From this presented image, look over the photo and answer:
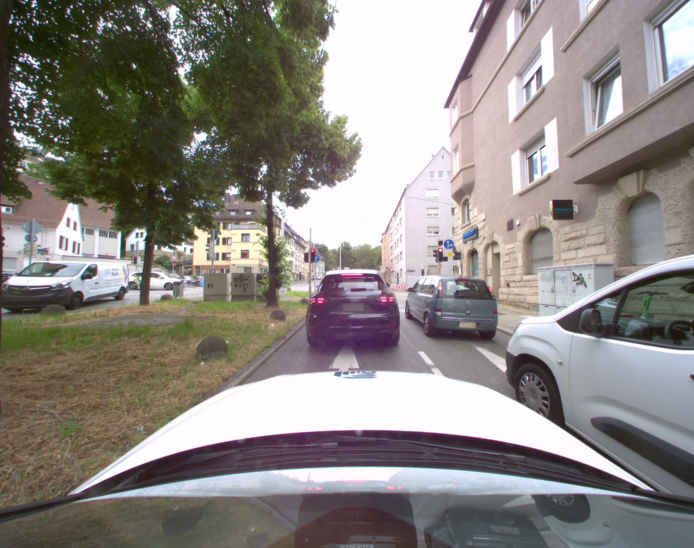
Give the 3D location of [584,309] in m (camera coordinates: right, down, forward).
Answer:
(1.88, 0.30, 2.09)

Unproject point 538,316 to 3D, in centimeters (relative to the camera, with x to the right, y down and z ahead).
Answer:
(199, 47, 277)

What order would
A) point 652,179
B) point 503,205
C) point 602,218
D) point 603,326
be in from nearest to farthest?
1. point 603,326
2. point 652,179
3. point 602,218
4. point 503,205

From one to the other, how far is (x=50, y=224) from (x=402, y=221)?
1772 inches

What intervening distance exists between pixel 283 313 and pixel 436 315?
14.8ft

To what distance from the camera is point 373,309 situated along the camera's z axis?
4.98 m

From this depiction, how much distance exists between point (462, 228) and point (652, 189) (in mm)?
10887

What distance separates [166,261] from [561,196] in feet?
230

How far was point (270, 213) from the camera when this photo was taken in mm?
9873

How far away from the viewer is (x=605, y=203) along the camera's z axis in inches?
278

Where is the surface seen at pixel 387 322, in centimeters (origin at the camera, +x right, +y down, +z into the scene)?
(69, 94, 501)

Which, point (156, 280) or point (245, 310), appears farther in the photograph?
point (156, 280)

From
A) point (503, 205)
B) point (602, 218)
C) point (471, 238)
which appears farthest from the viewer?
point (471, 238)

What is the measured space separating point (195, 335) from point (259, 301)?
6.05 meters

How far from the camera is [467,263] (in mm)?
16183

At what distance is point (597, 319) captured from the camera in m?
2.08

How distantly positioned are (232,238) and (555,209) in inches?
1909

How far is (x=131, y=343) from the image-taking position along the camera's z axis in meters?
4.54

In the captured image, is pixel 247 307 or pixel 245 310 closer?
pixel 245 310

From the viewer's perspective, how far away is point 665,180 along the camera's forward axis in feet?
18.6

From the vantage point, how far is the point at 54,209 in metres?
32.4

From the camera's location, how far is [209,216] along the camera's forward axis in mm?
10086

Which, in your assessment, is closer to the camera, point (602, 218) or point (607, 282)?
point (607, 282)
